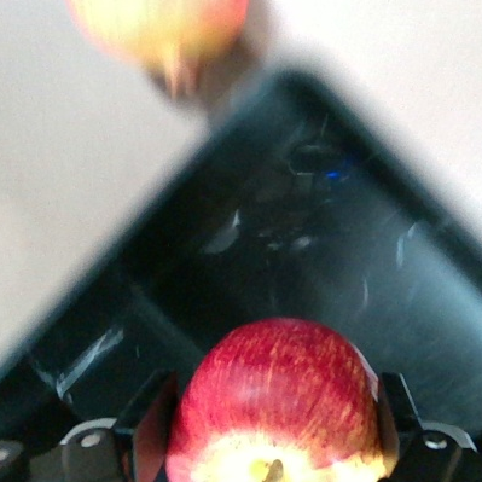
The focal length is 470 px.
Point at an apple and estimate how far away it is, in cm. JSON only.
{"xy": [276, 437], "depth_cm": 12.5}
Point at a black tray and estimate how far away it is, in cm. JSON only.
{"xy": [295, 218], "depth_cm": 24.1}
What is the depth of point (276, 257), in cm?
24.5
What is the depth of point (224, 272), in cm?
24.9
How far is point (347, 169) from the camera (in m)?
0.235
